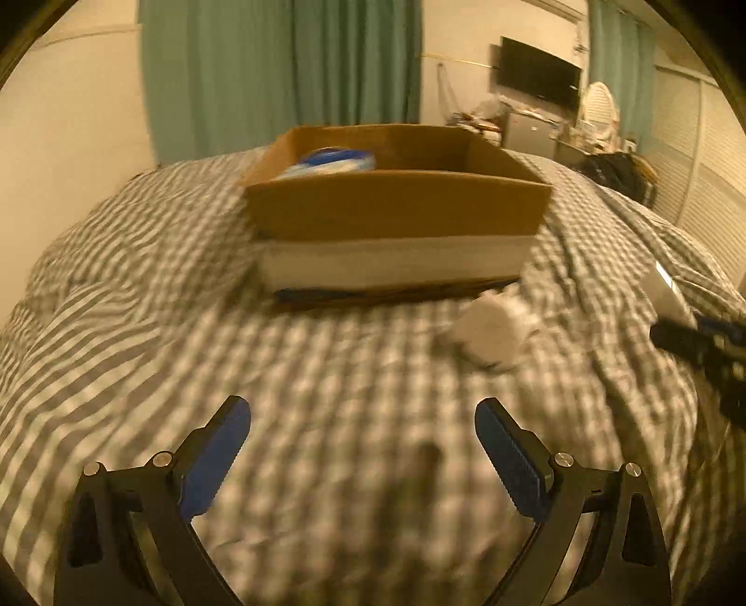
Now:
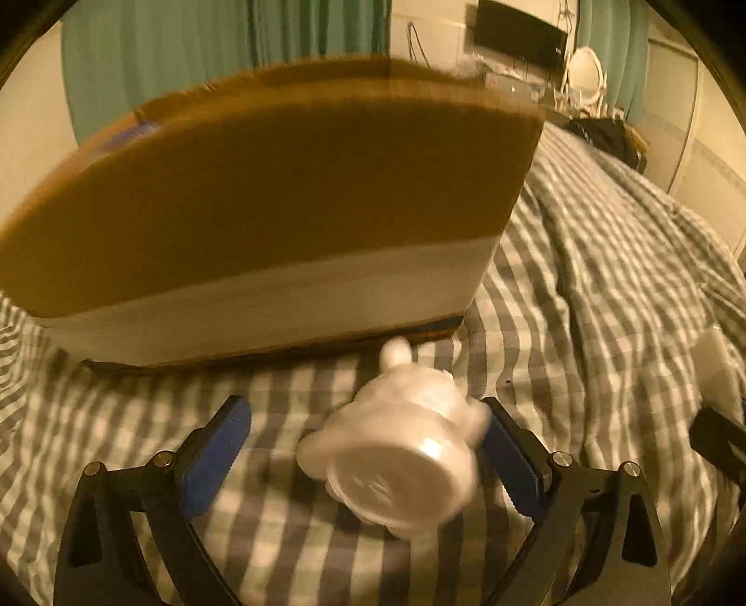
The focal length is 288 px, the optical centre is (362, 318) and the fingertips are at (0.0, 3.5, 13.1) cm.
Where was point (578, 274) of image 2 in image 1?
[578, 267]
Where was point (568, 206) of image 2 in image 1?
[574, 229]
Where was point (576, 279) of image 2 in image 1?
[577, 270]
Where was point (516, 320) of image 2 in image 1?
[544, 287]
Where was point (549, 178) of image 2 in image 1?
[562, 211]
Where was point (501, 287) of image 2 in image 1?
[535, 272]
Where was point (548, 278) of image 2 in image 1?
[561, 269]
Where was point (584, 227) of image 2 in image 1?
[584, 242]
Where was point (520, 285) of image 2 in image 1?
[545, 272]
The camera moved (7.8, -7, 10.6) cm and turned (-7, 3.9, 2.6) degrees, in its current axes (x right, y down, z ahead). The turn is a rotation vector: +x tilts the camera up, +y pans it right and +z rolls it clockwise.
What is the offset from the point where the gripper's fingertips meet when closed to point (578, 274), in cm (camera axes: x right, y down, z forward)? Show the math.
In image 1: (578, 267)
Lens distortion: too large to triangulate
Depth by eye: about 14.7 cm
Right of the camera: about 14.1 cm
Down from the camera: about -2.9 cm
Offset = (right, down, depth) - fingertips = (14.1, -2.9, 14.7) - (0.0, 3.5, 13.1) = (14.1, -6.4, 1.6) cm
If I closed now, would that point be between the fingertips? no
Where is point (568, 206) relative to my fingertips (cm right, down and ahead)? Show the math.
In image 1: (574, 229)
Lens distortion: too large to triangulate
Depth by eye: about 19.4 cm
Right of the camera: about 18.4 cm
Down from the camera: about -10.1 cm
Offset = (right, down, depth) - fingertips = (18.4, -10.1, 19.4) - (0.0, 3.5, 13.1) = (18.4, -13.6, 6.3) cm
If I closed now, would that point be between the fingertips? no
